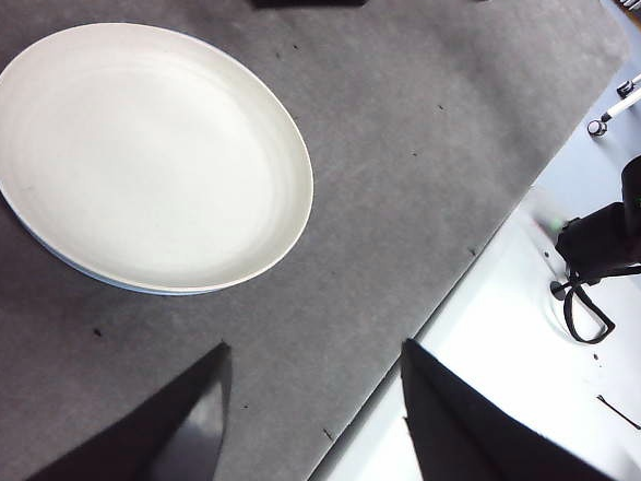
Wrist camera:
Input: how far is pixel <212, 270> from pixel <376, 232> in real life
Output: 14.9 cm or so.
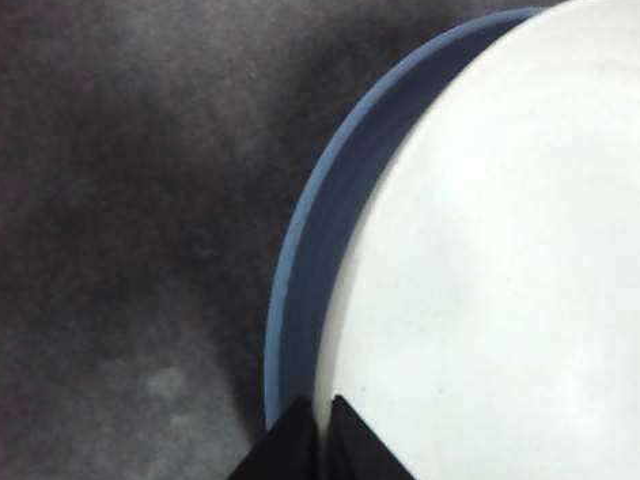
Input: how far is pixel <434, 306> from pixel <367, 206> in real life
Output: 3.3 cm or so.
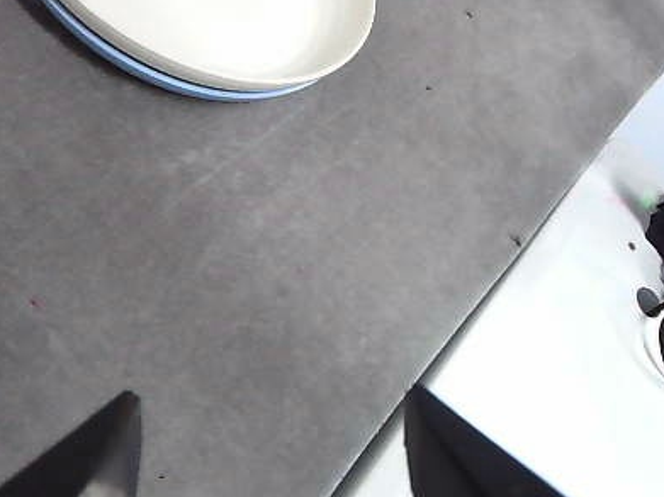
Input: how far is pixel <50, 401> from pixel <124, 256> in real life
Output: 6.9 cm or so.
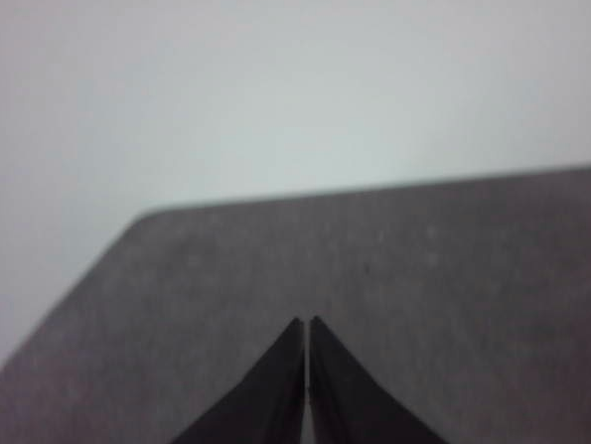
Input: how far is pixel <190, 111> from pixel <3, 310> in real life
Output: 49.8 cm or so.
